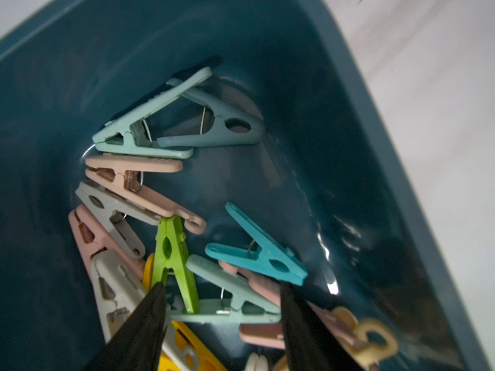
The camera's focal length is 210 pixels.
Input: With the camera's leftward direction counted as positive, is the sideways correction the gripper needs to line up with the pink clothespin located at (x=94, y=240) negative or positive?
Output: positive
Input: Turning the photo 90 degrees so its left edge becomes the bottom, would the pink clothespin located at (x=94, y=240) be above or below the gripper?
Output: below
